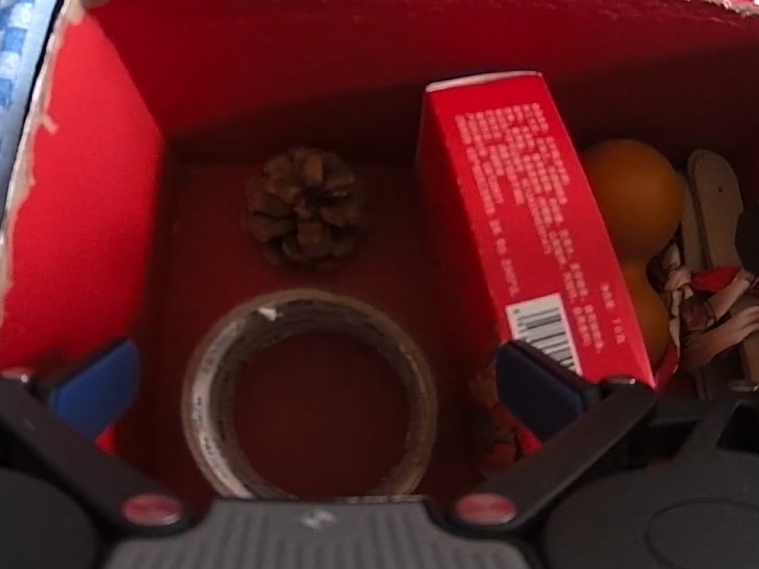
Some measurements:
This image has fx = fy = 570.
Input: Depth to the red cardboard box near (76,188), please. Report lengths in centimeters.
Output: About 17.5 centimeters.
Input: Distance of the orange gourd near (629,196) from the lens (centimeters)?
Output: Roughly 20.2 centimeters.
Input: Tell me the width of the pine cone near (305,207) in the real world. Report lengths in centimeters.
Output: 4.9 centimeters
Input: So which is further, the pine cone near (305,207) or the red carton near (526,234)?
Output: That's the pine cone.
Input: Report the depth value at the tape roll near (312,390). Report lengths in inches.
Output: It's 9.2 inches away.
